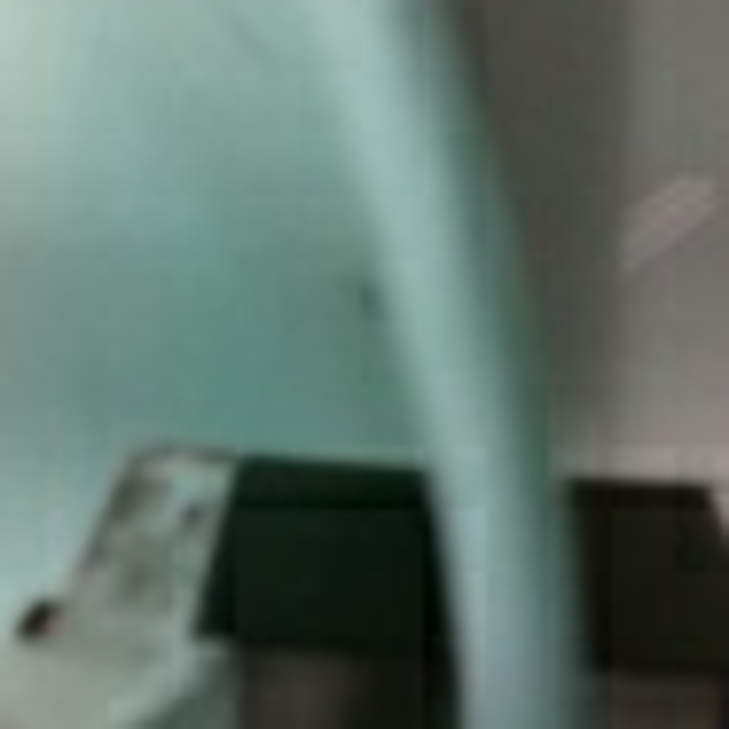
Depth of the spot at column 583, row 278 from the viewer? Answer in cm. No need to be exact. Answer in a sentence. Along the camera's viewing axis, the spot at column 583, row 278 is 20cm out.
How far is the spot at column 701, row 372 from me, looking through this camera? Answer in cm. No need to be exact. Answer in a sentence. The estimated depth of the spot at column 701, row 372 from the camera is 20cm.
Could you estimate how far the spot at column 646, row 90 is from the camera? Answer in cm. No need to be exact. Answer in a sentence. Relative to the camera, the spot at column 646, row 90 sits at a depth of 18cm.
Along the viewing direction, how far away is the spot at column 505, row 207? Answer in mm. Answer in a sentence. The spot at column 505, row 207 has a depth from the camera of 197mm.
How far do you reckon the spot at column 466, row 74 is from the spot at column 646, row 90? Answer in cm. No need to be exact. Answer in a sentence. The direct distance between the spot at column 466, row 74 and the spot at column 646, row 90 works out to 3cm.
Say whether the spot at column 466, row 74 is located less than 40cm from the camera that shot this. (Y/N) Y.
